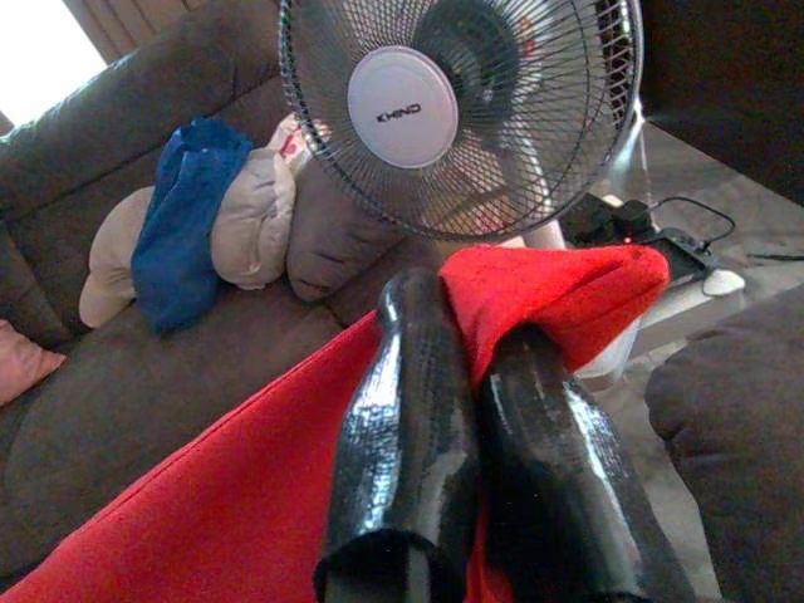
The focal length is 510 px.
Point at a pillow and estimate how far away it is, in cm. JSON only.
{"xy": [27, 363], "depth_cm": 114.0}
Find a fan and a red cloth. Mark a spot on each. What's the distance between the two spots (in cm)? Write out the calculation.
Fan: at (408, 113), depth: about 42.9 cm
Red cloth: at (224, 524), depth: about 9.5 cm
Gap in the image plane: about 20.0 cm
Depth gap = 42.9 - 9.5 = 33.4 cm
Distance = sqrt(gap in the image plane^2 + depth gap^2) = sqrt(20.0^2 + 33.4^2) = 38.9 cm
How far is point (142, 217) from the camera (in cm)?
112.3
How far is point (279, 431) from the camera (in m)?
0.095
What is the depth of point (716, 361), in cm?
34.5
